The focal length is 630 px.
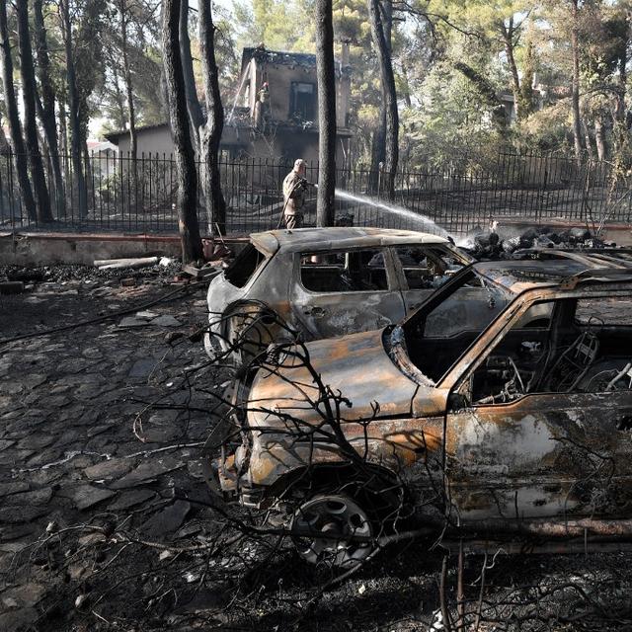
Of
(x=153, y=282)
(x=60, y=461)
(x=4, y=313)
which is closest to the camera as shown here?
(x=60, y=461)

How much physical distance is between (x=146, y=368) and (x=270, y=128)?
90.9 feet

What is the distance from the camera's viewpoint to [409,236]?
6.27 metres

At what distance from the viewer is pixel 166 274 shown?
12242 mm

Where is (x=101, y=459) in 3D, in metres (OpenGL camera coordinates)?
(-1.74, -1.16, -5.10)

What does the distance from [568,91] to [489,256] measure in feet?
89.0

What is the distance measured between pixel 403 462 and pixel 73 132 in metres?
27.7

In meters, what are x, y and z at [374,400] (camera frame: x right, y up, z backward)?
(0.32, -0.46, -3.40)

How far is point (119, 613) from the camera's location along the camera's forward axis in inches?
131

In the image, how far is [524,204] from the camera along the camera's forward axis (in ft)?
60.4

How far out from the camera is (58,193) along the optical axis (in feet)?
60.5

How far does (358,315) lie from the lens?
5832 mm

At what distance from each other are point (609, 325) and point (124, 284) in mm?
9034

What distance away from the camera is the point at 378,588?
11.3 feet

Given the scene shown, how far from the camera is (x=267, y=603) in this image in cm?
333

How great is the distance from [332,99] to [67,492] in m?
9.57

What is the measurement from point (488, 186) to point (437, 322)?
13.8 metres

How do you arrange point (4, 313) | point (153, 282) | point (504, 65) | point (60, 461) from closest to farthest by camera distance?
point (60, 461) < point (4, 313) < point (153, 282) < point (504, 65)

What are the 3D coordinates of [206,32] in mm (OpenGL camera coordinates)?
(-2662, 6926, -15367)

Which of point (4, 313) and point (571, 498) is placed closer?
point (571, 498)

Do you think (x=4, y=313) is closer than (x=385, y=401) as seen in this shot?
No

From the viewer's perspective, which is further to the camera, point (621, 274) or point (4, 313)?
point (4, 313)

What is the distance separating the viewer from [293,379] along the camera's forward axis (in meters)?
3.85
